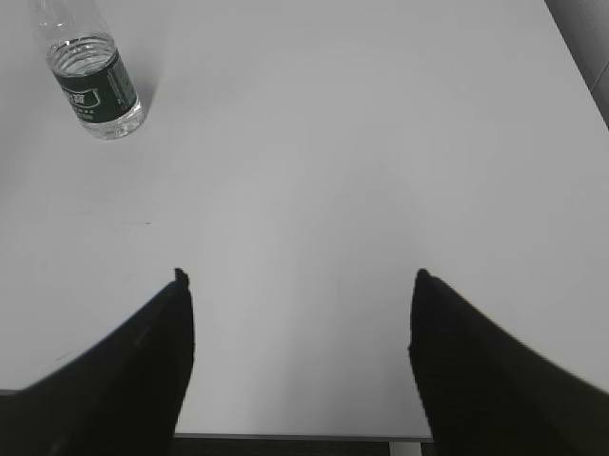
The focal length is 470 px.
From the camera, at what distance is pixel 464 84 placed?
50.5 cm

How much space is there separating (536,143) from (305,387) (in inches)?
12.47

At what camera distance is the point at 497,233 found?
390 mm

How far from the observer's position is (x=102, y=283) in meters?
0.366

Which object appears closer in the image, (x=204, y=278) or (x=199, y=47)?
(x=204, y=278)

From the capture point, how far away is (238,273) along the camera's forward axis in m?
0.370

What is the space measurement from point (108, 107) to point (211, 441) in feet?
0.973

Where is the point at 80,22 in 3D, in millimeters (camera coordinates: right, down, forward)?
(-181, -151, 378)

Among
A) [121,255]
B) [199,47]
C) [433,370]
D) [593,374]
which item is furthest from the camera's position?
[199,47]

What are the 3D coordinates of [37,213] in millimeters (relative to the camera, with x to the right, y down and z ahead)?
(-232, 2, 407)

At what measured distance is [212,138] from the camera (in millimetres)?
460

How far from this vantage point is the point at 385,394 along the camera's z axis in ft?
1.033

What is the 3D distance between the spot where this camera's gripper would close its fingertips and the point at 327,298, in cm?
23.9

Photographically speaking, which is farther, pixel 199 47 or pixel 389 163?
pixel 199 47

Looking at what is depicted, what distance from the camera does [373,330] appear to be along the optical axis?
1.119 feet

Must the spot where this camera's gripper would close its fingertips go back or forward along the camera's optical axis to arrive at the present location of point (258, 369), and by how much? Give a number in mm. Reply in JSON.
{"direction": "forward", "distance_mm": 205}

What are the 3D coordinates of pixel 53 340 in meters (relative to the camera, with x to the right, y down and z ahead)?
(-0.182, 0.094, 0.339)

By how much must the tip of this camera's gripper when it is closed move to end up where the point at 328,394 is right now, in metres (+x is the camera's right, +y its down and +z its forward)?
(0.016, 0.098, 0.194)

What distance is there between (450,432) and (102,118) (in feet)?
1.383

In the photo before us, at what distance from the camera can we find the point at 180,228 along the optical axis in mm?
396

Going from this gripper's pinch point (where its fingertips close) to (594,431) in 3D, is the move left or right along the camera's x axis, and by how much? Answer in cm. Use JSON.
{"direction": "right", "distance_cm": 3.8}

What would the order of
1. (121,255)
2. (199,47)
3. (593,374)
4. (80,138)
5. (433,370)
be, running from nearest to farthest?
(433,370) < (593,374) < (121,255) < (80,138) < (199,47)

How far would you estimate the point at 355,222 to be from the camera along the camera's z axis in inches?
15.64

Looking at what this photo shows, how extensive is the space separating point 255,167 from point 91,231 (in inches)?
5.92

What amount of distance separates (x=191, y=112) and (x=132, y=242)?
0.161 m

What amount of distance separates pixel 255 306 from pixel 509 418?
294 millimetres

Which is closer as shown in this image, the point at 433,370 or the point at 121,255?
the point at 433,370
